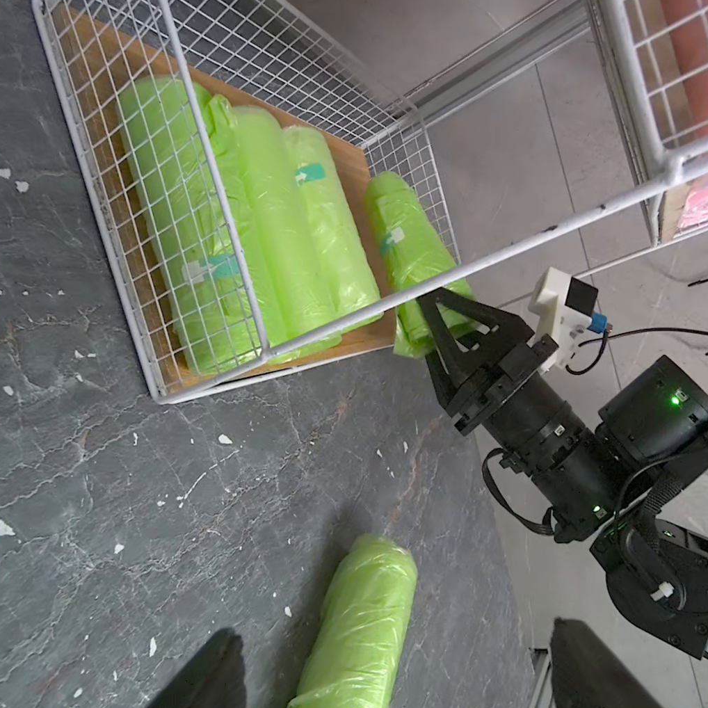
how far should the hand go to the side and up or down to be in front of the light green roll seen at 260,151 Left 82mm, up 83mm
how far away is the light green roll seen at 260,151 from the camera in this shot 273mm
